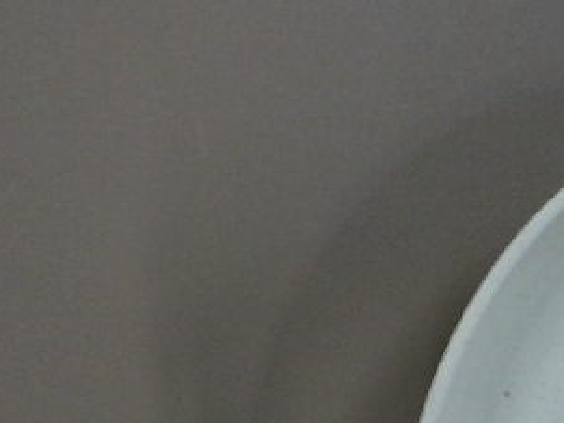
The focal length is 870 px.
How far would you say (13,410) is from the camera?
18.0 cm

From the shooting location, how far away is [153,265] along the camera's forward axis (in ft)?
0.61

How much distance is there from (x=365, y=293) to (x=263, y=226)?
2.8 cm

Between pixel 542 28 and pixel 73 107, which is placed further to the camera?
pixel 542 28

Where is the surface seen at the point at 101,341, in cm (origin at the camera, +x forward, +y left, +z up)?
(18.4, 3.8, -2.7)

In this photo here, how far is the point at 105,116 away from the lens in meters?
0.19

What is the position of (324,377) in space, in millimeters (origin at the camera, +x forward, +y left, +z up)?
(192, -10, -37)

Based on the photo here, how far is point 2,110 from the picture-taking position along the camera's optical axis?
18.4 cm

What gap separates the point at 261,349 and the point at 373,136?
0.06 m

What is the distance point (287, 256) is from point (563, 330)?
66 mm

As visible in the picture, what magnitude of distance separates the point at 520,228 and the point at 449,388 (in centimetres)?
4.7

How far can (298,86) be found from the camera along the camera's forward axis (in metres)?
0.20

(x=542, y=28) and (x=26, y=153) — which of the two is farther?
(x=542, y=28)

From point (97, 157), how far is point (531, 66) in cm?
10.5

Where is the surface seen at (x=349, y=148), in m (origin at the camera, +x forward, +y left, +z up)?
(0.198, -0.015, 0.014)

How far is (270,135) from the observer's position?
0.20 metres

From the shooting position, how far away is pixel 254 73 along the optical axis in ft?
0.64

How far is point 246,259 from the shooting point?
191 millimetres

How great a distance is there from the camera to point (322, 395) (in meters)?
0.19

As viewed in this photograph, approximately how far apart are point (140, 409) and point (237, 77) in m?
0.07
